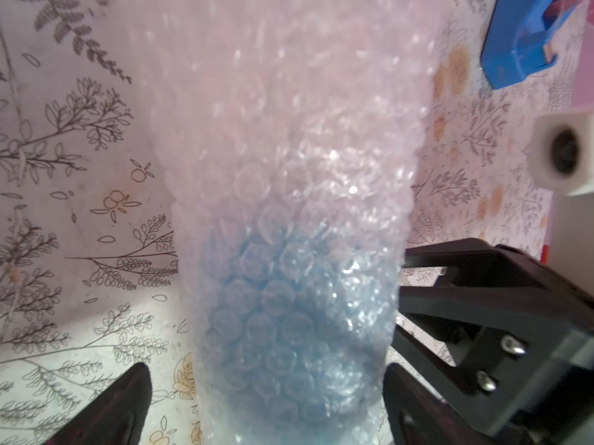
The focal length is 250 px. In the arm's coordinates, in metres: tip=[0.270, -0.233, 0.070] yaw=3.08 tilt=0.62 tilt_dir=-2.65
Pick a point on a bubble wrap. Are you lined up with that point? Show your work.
Bubble wrap: at (287, 153)
Spot straight below the gripper: (219, 307)
Error right in the image ≈ -0.009 m, ignoring height (the point only appears right of the landing spot because of the viewpoint)
Error up in the image ≈ 0.072 m
Image right, in the arm's axes = (cos(yaw), sin(yaw)) = (cos(3.08), sin(3.08)) = (-0.998, 0.062)
Image up, in the arm's axes = (-sin(yaw), cos(yaw)) = (-0.062, -0.998)
Move = error right * image right + error up * image up = -0.009 * (-0.998, 0.062) + 0.072 * (-0.062, -0.998) = (0.005, -0.072) m
New position = tip + move = (0.270, -0.233) + (0.005, -0.072) = (0.275, -0.305) m
Length of the move = sqrt(0.005^2 + (-0.072)^2) = 0.072 m
Lined up (within 0.02 m)? 0.072 >= 0.02, so no
